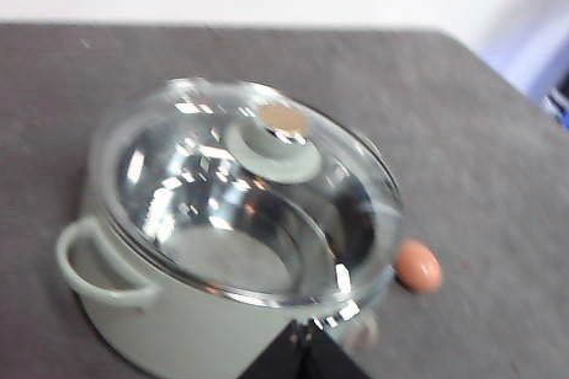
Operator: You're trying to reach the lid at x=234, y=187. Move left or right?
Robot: left
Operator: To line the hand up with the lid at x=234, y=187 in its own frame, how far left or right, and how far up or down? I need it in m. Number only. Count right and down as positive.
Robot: (-0.061, 0.073)
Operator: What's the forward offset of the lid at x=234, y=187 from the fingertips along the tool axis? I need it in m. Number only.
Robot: 0.371
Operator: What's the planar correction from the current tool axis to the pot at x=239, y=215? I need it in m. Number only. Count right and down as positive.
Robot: (-0.059, 0.104)
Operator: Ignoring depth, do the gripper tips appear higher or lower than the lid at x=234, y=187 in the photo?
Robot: lower
